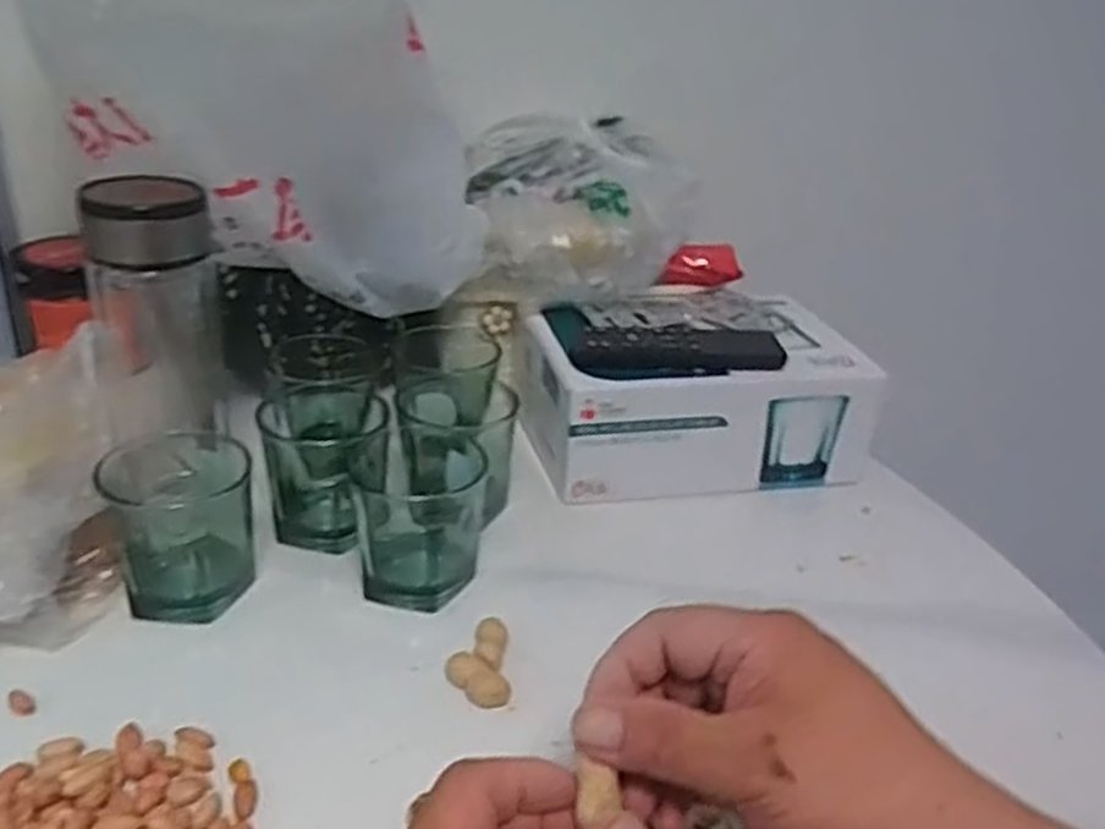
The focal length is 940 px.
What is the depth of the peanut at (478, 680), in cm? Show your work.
Edge pixels: (450, 656), (506, 705)
Real size ≈ 3.7 cm
Size in the image = √((506 − 450)² + (705 − 656)²) = 74 px
Depth = focal length × real size ÷ size in the image = 940 × 3.7 ÷ 74 = 47.0 cm
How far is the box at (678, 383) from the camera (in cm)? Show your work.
Edge pixels: (521, 404), (886, 376)
Real size ≈ 26.8 cm
Size in the image = √((886 − 521)² + (404 − 376)²) = 366 px
Depth = focal length × real size ÷ size in the image = 940 × 26.8 ÷ 366 = 68.8 cm
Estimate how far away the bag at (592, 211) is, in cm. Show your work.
Edge pixels: (465, 197), (697, 197)
Real size ≈ 18.0 cm
Size in the image = 697 − 465 = 232 px
Depth = focal length × real size ÷ size in the image = 940 × 18.0 ÷ 232 = 72.9 cm
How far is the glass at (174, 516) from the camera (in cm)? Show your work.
Edge pixels: (177, 431), (177, 623)
Real size ≈ 10.5 cm
Size in the image = 623 − 431 = 192 px
Depth = focal length × real size ÷ size in the image = 940 × 10.5 ÷ 192 = 51.4 cm
